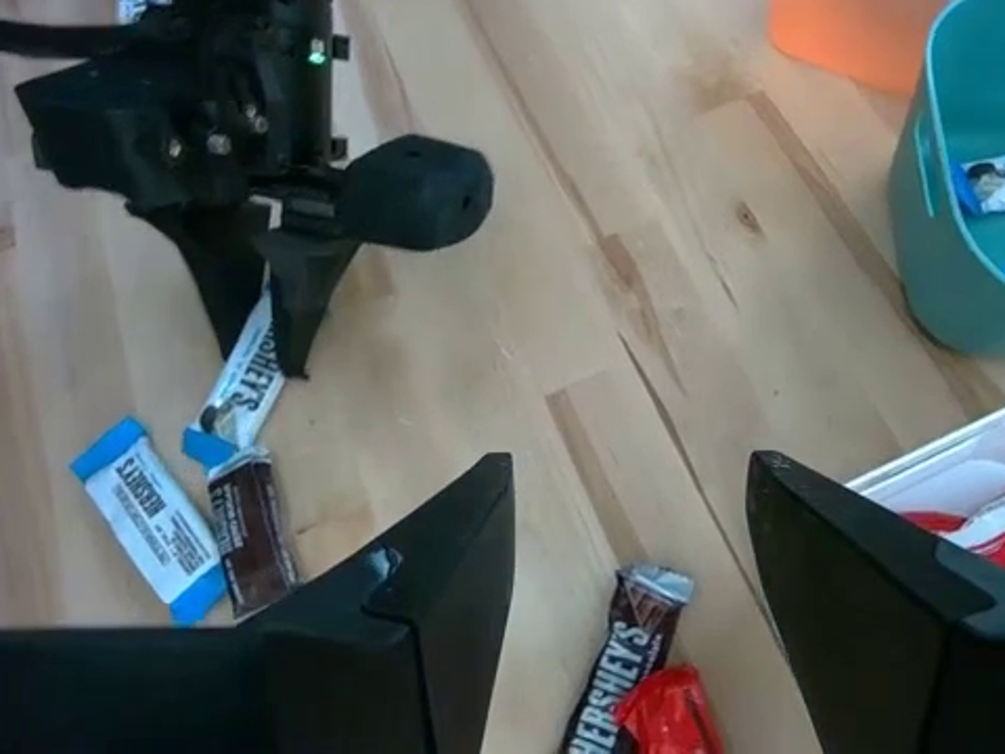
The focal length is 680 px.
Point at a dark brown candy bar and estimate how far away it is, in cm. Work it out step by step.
Position in the image: (260, 577)
Edge pixels: (217, 539), (278, 524)
Size in the image = √((278 - 217)² + (539 - 524)²) = 63 px
Actual size ≈ 2.6 cm
Depth = focal length · actual size / size in the image = 680 · 2.6 / 63 = 28.1 cm
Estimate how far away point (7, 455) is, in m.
0.311
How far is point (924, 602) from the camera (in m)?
0.062
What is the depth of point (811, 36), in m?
0.353
